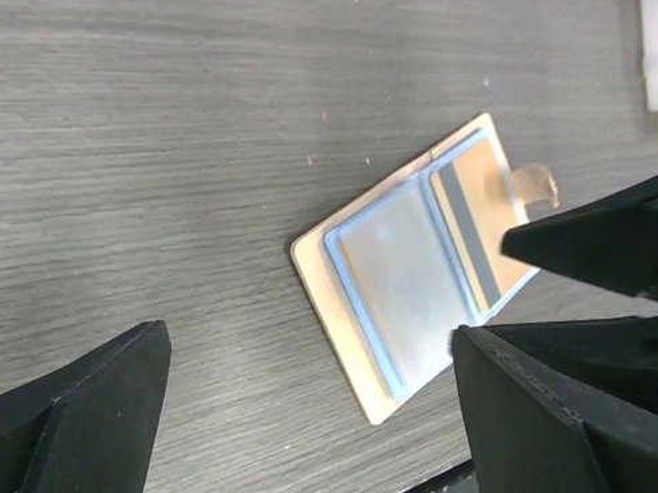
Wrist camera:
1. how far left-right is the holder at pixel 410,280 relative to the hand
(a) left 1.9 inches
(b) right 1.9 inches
(b)
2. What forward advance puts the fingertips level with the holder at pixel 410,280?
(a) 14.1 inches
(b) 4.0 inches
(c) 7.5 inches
(b)
